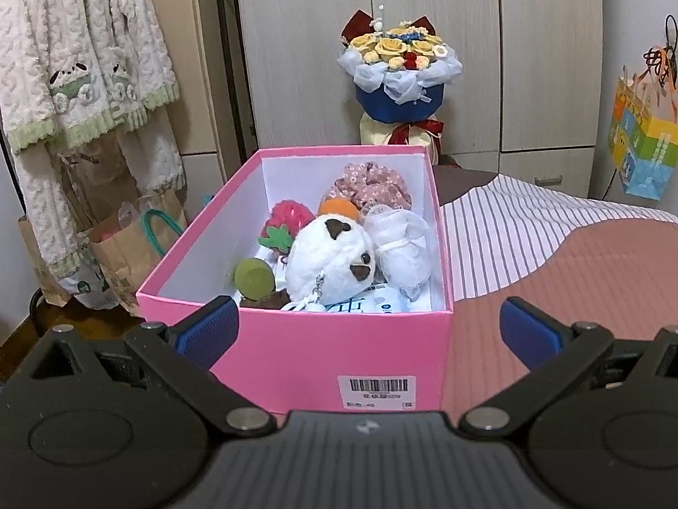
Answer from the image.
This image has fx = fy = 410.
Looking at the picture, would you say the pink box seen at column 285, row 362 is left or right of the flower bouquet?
left
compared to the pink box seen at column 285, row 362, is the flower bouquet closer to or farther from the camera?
farther
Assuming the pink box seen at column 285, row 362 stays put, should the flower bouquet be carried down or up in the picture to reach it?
down
